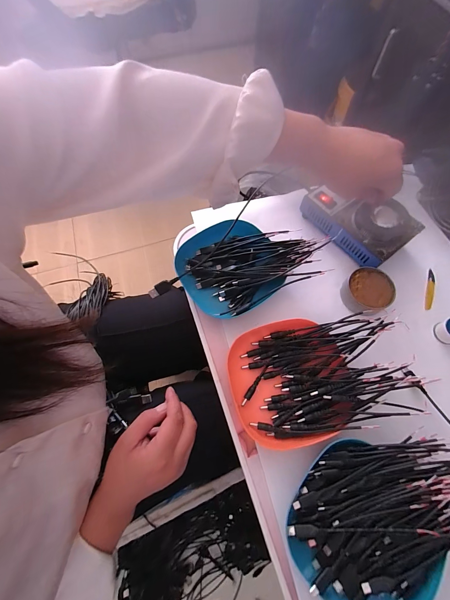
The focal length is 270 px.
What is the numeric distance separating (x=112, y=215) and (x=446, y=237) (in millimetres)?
947

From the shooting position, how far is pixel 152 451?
0.29 m

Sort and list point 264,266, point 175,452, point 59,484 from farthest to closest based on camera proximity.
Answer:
1. point 264,266
2. point 175,452
3. point 59,484

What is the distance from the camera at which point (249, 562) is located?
0.64 meters

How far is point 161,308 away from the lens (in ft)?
1.40

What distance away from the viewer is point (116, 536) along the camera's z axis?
0.30 m

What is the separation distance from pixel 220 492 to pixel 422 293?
0.57 meters

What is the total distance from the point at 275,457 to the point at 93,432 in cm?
20.3

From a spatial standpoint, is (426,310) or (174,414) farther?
(426,310)

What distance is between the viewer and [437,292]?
390 millimetres

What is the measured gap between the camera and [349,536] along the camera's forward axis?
0.27 m

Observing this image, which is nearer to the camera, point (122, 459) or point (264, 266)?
point (122, 459)

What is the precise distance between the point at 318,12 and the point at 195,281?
3.142ft

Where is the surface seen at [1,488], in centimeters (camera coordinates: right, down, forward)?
(-16.3, 13.8, 19.7)

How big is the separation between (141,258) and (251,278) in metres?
0.75

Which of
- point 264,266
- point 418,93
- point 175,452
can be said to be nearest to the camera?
point 175,452

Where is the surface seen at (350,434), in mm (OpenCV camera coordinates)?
(137, 146, 293)

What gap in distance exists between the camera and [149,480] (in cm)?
28.7

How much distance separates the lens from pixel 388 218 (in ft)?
1.21

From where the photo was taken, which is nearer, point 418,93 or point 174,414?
point 174,414

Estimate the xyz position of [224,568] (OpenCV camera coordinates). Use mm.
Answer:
(-1, 635, 637)

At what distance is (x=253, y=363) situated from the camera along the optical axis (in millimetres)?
345

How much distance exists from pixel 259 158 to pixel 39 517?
1.275ft
